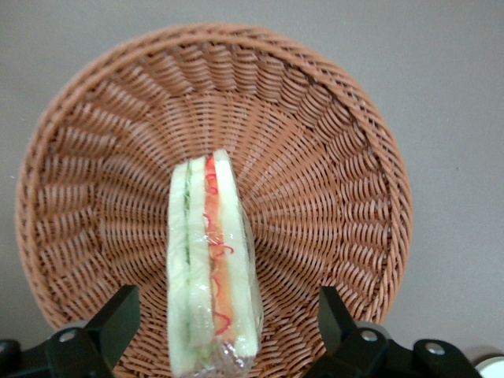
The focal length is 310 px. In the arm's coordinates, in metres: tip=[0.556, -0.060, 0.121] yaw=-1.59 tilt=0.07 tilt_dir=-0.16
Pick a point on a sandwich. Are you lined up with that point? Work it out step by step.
Sandwich: pixel (211, 268)
Going straight down, the gripper lands at: (232, 281)
Gap right in the picture ≈ -0.013 m
Gap up in the picture ≈ 0.006 m
Picture right, in the arm's axes = (cos(yaw), sin(yaw)) = (cos(-1.59), sin(-1.59)) = (-0.019, -1.000)
Picture up, in the arm's axes = (-sin(yaw), cos(yaw)) = (1.000, -0.019)
Move = gap right × picture right + gap up × picture up = -0.013 × (-0.019, -1.000) + 0.006 × (1.000, -0.019) = (0.006, 0.013) m
New position = tip + move = (0.556, -0.060) + (0.006, 0.013) = (0.562, -0.047) m
Length of the move = √(0.006² + 0.013²) = 0.014 m
Lined up (within 0.02 m)? 0.014 < 0.02, so yes
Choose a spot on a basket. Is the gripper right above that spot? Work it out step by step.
Basket: pixel (331, 157)
Going straight down, the gripper lands at: (232, 281)
Gap right in the picture ≈ 0.081 m
Gap up in the picture ≈ 0.073 m
Picture right, in the arm's axes = (cos(yaw), sin(yaw)) = (cos(-1.59), sin(-1.59)) = (-0.019, -1.000)
Picture up, in the arm's axes = (-sin(yaw), cos(yaw)) = (1.000, -0.019)
Move = gap right × picture right + gap up × picture up = 0.081 × (-0.019, -1.000) + 0.073 × (1.000, -0.019) = (0.071, -0.082) m
New position = tip + move = (0.556, -0.060) + (0.071, -0.082) = (0.627, -0.142) m
Length of the move = √(0.071² + (-0.082)²) = 0.108 m
Lined up (within 0.02 m)? 0.108 ≥ 0.02, so no
